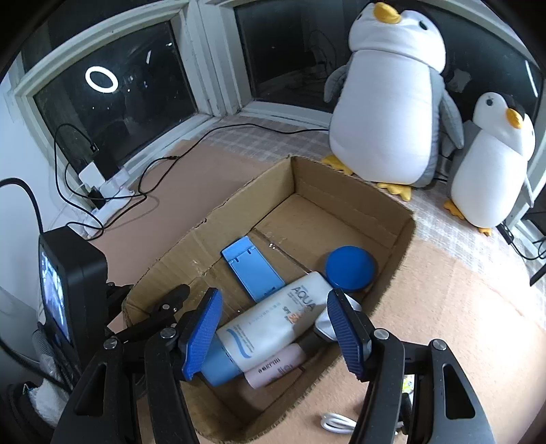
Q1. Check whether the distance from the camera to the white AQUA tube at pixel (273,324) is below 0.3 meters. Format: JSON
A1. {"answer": true}

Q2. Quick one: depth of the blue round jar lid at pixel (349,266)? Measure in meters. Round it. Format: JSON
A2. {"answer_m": 0.20}

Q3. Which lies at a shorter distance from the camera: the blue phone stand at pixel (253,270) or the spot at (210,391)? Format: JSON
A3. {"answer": "spot at (210,391)"}

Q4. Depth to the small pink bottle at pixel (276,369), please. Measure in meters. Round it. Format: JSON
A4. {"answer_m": 0.15}

